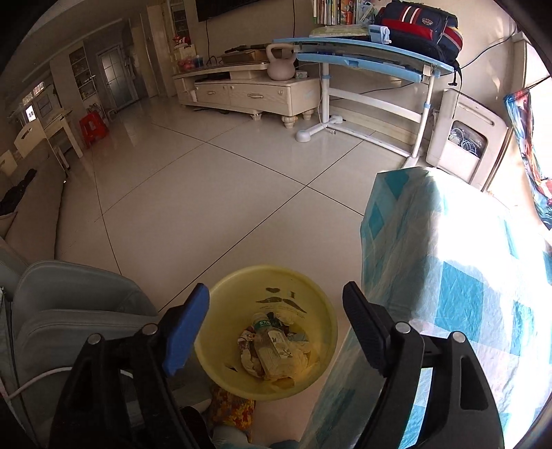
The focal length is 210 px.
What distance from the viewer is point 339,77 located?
103.7cm

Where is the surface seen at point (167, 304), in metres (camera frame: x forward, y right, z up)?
(0.566, -0.336, -0.223)

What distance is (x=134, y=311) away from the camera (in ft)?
1.429

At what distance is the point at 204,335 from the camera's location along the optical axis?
0.295 metres

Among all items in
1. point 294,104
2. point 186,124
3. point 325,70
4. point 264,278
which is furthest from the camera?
point 186,124

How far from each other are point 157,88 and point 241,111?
316.8cm

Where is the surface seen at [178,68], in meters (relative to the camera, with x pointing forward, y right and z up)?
(1.584, -1.051, 1.749)

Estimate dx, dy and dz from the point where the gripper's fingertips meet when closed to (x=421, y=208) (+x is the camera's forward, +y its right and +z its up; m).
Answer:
(0.050, 0.148, 0.060)

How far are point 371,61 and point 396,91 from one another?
48.2 cm

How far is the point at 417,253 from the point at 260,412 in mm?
491

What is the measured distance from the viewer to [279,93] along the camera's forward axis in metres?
1.034

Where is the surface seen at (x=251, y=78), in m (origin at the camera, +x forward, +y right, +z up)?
(1.169, -0.170, 1.044)

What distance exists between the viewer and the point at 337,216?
0.728 meters

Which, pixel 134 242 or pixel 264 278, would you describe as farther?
pixel 134 242

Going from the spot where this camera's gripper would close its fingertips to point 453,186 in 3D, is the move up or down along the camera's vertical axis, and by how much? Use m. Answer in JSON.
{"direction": "up", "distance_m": 0.090}

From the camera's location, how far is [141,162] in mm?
1198

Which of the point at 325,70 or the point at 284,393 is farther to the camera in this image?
the point at 325,70

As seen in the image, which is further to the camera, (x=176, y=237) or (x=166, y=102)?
(x=166, y=102)

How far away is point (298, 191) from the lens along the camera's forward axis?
32.56 inches

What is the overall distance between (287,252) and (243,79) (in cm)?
126.1

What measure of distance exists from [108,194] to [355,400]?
1.472 meters

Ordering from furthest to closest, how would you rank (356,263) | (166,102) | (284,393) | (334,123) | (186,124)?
(166,102), (186,124), (334,123), (356,263), (284,393)

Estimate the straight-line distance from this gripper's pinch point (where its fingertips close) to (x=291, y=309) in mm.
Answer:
336

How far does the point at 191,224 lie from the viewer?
770 millimetres

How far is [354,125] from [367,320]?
1417mm

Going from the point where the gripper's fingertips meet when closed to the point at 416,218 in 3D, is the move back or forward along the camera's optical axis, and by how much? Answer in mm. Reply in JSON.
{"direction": "forward", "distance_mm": 51}

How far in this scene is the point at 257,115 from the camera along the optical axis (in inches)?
51.03
